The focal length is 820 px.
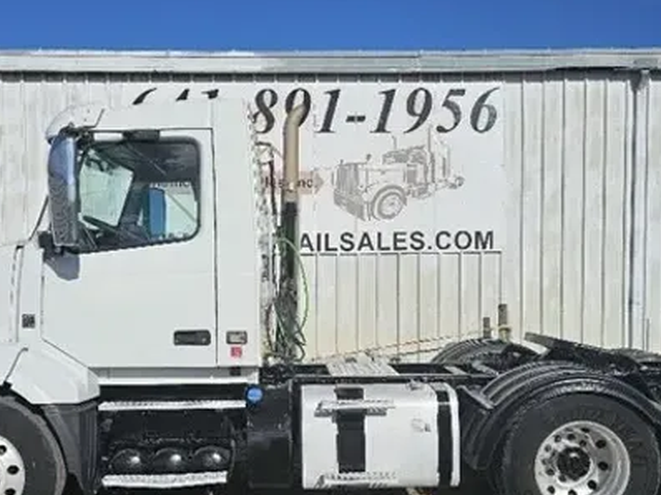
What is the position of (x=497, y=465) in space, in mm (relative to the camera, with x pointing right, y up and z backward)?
(1050, -1372, -5061)

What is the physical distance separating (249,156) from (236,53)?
4782 mm

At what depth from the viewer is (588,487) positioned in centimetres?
517

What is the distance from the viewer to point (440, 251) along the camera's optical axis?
9.92m

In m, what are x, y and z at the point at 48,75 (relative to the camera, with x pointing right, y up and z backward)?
(-3.33, 2.02, -9.84)

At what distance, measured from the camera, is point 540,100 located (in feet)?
33.1

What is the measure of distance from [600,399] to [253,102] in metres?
6.02

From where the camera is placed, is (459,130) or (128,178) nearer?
(128,178)

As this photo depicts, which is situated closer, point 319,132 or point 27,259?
point 27,259

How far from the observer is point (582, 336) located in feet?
32.9

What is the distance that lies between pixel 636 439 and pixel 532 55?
6049mm

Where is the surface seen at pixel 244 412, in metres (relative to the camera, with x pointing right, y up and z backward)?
(-0.57, -1.10, -5.37)

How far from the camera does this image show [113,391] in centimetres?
534

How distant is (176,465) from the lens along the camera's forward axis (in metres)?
5.18

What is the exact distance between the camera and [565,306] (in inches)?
394

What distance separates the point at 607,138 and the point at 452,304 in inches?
109

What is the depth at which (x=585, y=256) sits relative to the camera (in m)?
10.0

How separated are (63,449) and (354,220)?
5495 mm

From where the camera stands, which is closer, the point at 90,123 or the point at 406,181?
the point at 90,123

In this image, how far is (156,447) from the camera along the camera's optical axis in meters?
5.27

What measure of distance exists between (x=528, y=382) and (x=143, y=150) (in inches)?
113
